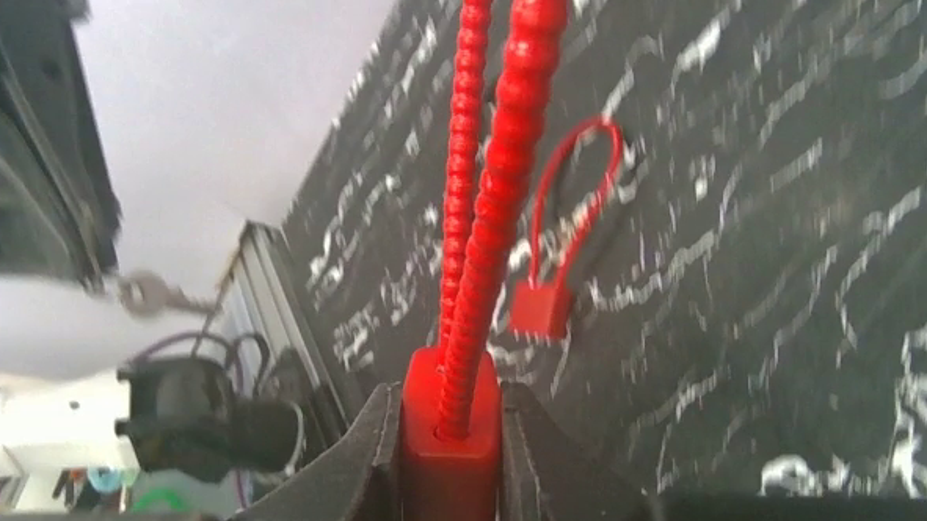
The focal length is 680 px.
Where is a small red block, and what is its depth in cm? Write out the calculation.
Location: (541, 302)
Edges: (513, 304), (568, 314)
Apparent size = √((568 - 513)² + (314 - 304)²) = 56 px
Real size ≈ 3.4 cm
Distance = focal length × real size / apparent size = 680 × 3.4 / 56 = 41.3 cm
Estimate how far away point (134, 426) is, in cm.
48.2
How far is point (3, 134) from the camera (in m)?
0.207
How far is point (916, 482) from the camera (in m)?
0.247
